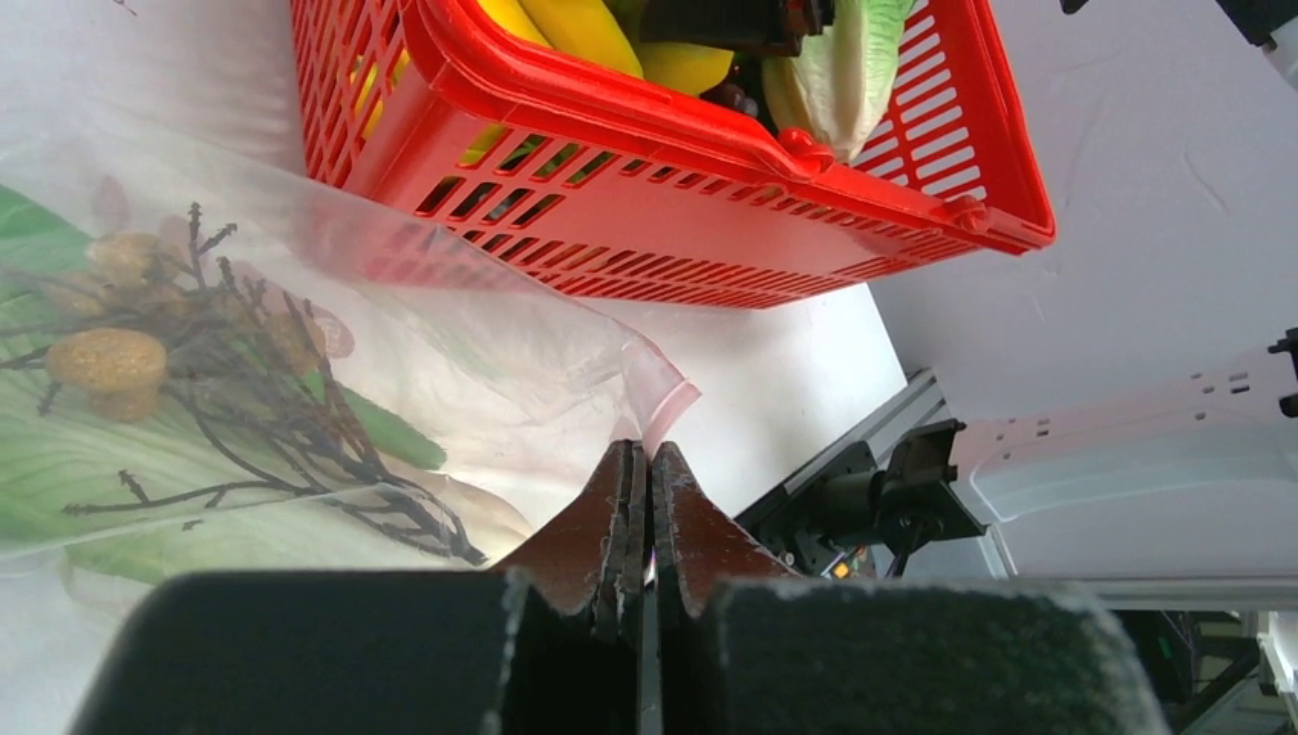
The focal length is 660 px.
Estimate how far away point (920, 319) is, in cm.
81.2
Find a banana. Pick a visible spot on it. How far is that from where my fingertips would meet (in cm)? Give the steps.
Where the fingertips would meet: pixel (652, 464), depth ≈ 14.9 cm
Banana: pixel (688, 68), depth ≈ 37.7 cm
Forward = object depth − fingertip depth = 37.7 − 14.9 = 22.8 cm
Right of the fingertips ≈ 1.8 cm
Down from the fingertips ≈ -20.0 cm
Total distance = √(forward² + right² + down²) = √(22.8² + 1.8² + (-20.0)²) = 30.4 cm
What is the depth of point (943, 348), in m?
0.806
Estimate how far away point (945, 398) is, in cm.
82.4
